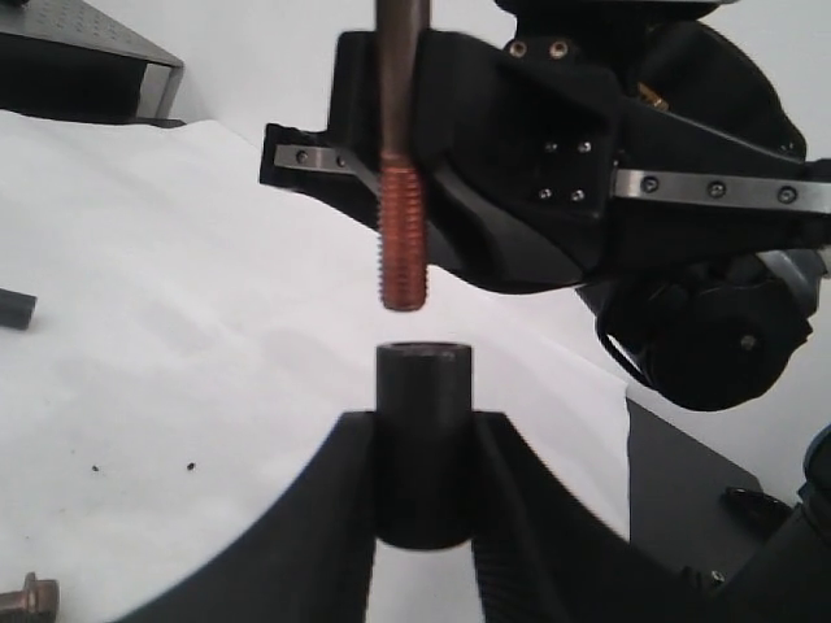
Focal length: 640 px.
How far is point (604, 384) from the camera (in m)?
0.68
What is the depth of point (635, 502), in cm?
48.2
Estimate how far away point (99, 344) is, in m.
0.35
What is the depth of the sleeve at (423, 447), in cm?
10.6
